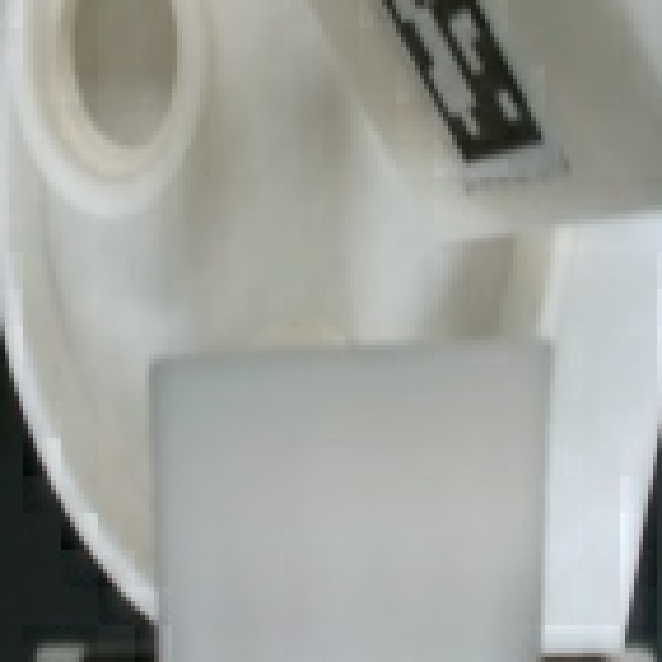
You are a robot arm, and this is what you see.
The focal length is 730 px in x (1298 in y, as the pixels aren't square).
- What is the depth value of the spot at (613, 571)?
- roughly 139 millimeters
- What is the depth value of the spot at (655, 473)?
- roughly 168 millimeters
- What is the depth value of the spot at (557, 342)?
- roughly 134 millimeters
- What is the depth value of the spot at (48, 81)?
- roughly 130 millimeters
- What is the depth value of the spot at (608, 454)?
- roughly 136 millimeters
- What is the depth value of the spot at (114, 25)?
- roughly 143 millimeters
